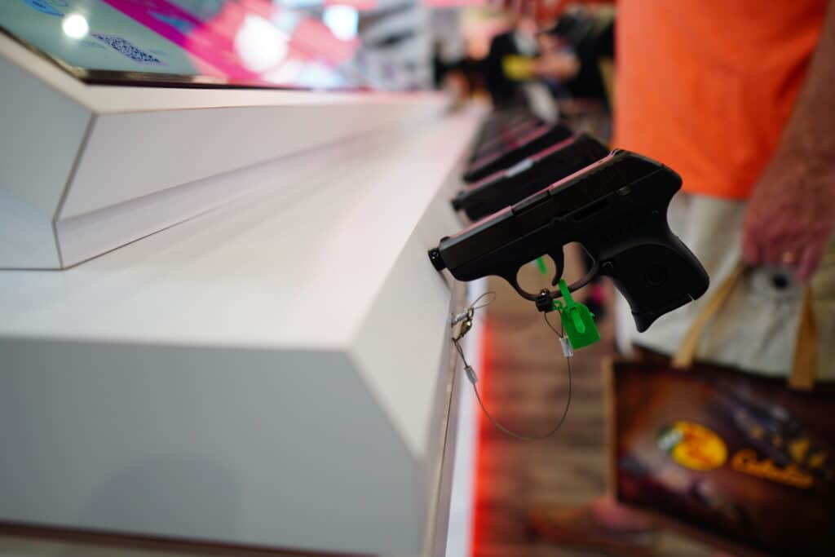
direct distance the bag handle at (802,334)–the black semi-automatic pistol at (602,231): 373 millimeters.
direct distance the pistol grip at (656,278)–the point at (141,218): 271 millimeters.
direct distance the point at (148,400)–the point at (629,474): 630 millimeters.
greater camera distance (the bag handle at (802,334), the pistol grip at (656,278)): The bag handle.
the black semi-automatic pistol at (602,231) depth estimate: 290 millimeters.
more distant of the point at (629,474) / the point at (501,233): The point at (629,474).
